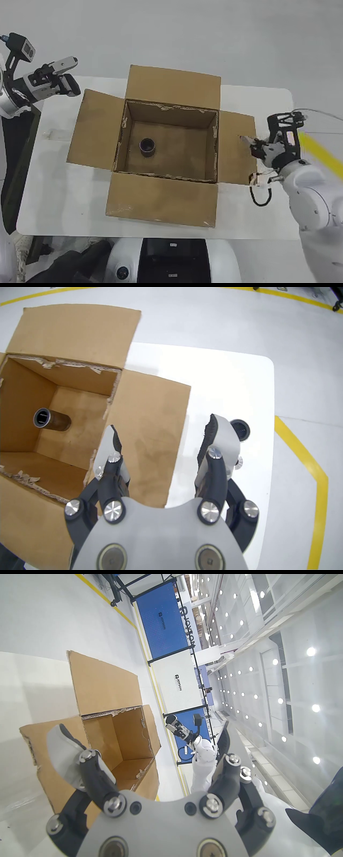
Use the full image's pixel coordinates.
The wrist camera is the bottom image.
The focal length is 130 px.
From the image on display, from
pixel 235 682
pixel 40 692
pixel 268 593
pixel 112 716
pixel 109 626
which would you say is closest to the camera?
pixel 40 692

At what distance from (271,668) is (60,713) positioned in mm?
6387

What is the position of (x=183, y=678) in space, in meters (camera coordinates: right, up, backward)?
(0.462, 0.931, -3.003)

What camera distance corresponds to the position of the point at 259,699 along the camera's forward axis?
18.402 feet

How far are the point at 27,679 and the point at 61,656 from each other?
0.985 metres

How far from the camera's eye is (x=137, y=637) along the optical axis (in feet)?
9.241

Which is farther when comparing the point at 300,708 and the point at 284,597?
the point at 300,708

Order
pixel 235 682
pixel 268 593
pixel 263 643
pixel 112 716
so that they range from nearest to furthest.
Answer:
pixel 112 716 < pixel 268 593 < pixel 263 643 < pixel 235 682

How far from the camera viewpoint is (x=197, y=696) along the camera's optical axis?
9.953 ft

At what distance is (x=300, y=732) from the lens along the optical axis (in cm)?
402.5

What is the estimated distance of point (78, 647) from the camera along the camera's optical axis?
3.930 feet

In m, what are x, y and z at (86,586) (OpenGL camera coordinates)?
(-0.974, 1.640, -1.447)

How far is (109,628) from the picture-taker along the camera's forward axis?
1816 millimetres

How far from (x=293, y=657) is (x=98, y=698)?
5.750m

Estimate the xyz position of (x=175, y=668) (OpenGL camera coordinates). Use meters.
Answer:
(0.280, 1.161, -2.992)

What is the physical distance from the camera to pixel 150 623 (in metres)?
2.889

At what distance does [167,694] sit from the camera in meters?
3.212

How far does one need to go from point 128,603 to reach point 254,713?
6645mm

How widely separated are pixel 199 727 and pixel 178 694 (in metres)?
2.656

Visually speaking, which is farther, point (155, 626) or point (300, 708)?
point (300, 708)

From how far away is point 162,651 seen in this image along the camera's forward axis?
9.743 feet

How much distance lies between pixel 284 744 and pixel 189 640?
5.252 metres

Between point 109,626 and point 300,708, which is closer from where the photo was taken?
point 109,626
